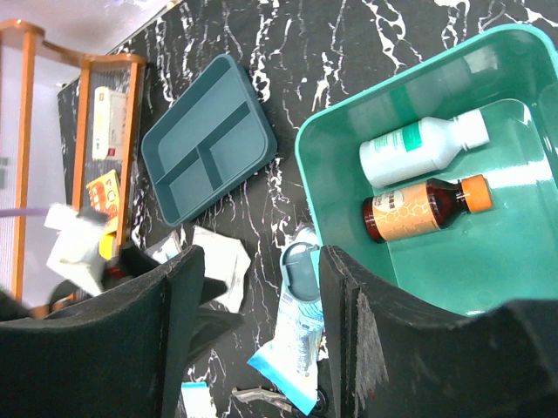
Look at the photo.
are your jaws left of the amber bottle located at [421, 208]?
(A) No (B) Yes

(B)

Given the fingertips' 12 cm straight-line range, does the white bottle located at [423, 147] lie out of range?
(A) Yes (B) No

(A)

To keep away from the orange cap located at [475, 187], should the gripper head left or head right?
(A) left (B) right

(A)

